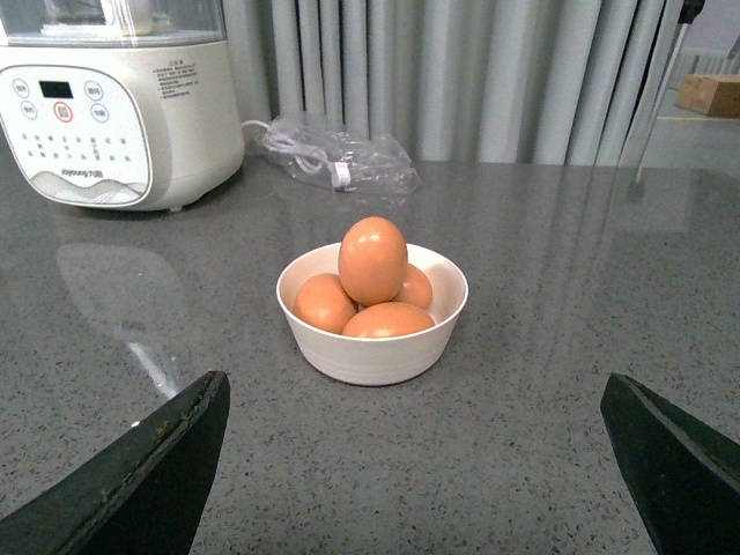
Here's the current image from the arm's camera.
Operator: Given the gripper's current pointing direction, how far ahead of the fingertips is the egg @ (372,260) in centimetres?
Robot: 16.1 cm.
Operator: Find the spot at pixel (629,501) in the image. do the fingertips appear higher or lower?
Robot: Higher.
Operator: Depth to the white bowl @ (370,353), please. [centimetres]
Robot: 24.6 cm.
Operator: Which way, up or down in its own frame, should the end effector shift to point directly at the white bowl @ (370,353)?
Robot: Down.
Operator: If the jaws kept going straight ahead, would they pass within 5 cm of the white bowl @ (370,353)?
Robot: No.
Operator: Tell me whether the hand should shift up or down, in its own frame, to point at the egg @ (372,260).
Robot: Down.
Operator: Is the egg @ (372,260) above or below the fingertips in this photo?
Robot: Above.
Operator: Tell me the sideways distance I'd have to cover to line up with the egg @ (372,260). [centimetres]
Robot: Left: 0.7 cm.
